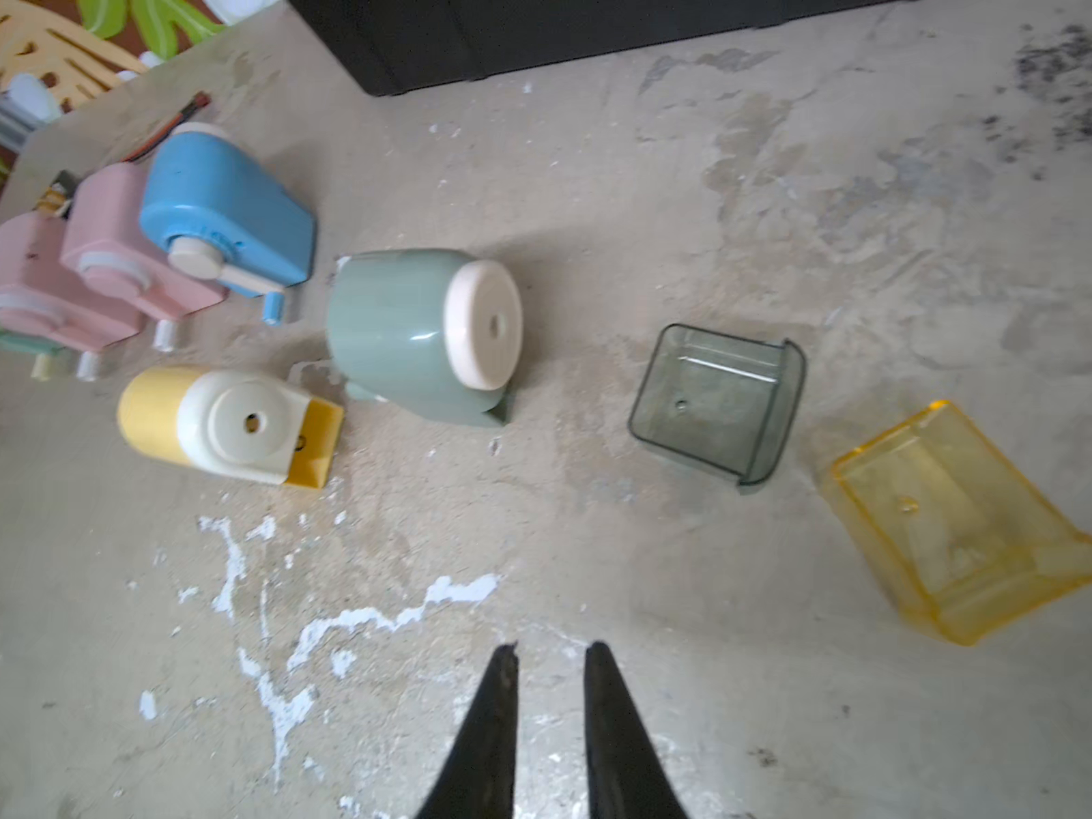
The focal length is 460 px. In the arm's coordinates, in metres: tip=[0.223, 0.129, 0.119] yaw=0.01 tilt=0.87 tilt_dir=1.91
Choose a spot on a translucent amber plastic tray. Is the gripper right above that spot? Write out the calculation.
Translucent amber plastic tray: pixel (969, 547)
Going straight down, the gripper lands at: (642, 628)
Gap right in the picture ≈ 0.117 m
Gap up in the picture ≈ 0.028 m
Picture right, in the arm's axes = (cos(yaw), sin(yaw)) = (cos(0.01), sin(0.01)) = (1.000, 0.010)
Picture up, in the arm's axes = (-sin(yaw), cos(yaw)) = (-0.010, 1.000)
Move = gap right × picture right + gap up × picture up = 0.117 × (1.000, 0.010) + 0.028 × (-0.010, 1.000) = (0.117, 0.029) m
Target = tip + move = (0.223, 0.129) + (0.117, 0.029) = (0.340, 0.158) m
Distance to move = √(0.117² + 0.029²) = 0.121 m
Lined up (within 0.02 m)? 0.121 ≥ 0.02, so no
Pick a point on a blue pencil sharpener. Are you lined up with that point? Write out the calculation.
Blue pencil sharpener: pixel (232, 231)
Going straight down, the gripper lands at: (642, 628)
Gap right in the picture ≈ -0.217 m
Gap up in the picture ≈ 0.197 m
Picture right, in the arm's axes = (cos(yaw), sin(yaw)) = (cos(0.01), sin(0.01)) = (1.000, 0.010)
Picture up, in the arm's axes = (-sin(yaw), cos(yaw)) = (-0.010, 1.000)
Move = gap right × picture right + gap up × picture up = -0.217 × (1.000, 0.010) + 0.197 × (-0.010, 1.000) = (-0.219, 0.195) m
Target = tip + move = (0.223, 0.129) + (-0.219, 0.195) = (0.004, 0.324) m
Distance to move = √((-0.219)² + 0.195²) = 0.293 m
Lined up (within 0.02 m)? 0.293 ≥ 0.02, so no
